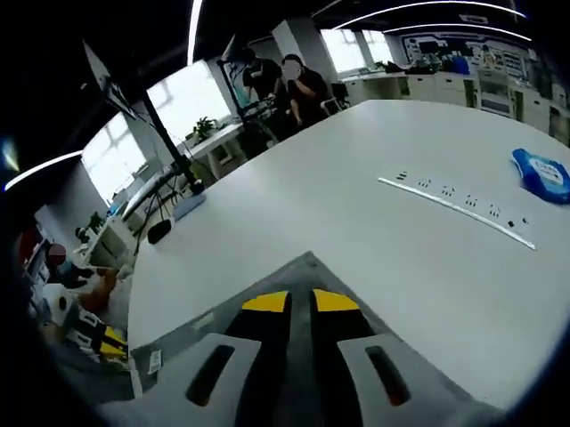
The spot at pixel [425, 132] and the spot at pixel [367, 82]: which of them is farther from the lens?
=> As for the spot at pixel [425, 132] and the spot at pixel [367, 82], the farther away is the spot at pixel [367, 82].
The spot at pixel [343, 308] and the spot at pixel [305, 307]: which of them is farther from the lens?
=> As for the spot at pixel [343, 308] and the spot at pixel [305, 307], the farther away is the spot at pixel [305, 307].
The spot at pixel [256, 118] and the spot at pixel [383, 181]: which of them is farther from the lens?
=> As for the spot at pixel [256, 118] and the spot at pixel [383, 181], the farther away is the spot at pixel [256, 118].
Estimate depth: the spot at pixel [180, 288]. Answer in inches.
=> Seen from the camera, the spot at pixel [180, 288] lies at a depth of 10.1 inches.
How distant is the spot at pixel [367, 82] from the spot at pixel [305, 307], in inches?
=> As the crow flies, the spot at pixel [305, 307] to the spot at pixel [367, 82] is 124.7 inches.
